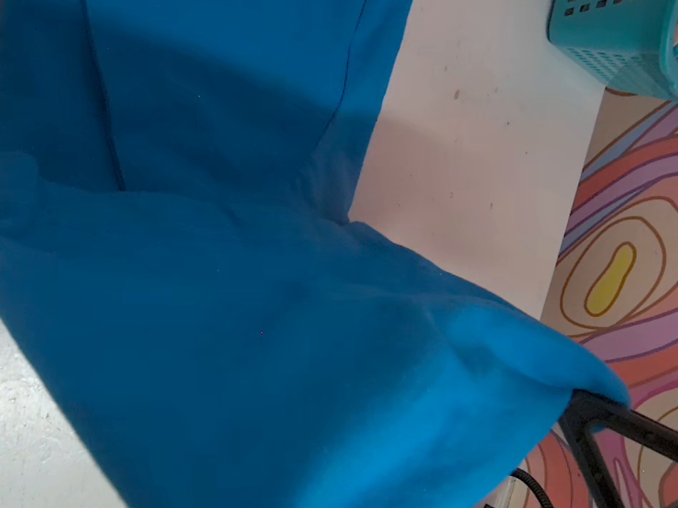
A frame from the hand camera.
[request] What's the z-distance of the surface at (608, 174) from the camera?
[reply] 73.1 centimeters
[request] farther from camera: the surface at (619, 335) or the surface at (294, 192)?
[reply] the surface at (619, 335)
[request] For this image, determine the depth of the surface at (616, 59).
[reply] 51.3 centimeters
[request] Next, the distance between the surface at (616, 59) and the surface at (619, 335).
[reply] 34.1 centimeters
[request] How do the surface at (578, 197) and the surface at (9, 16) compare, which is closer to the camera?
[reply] the surface at (9, 16)
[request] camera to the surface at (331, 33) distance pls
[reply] 30.3 centimeters
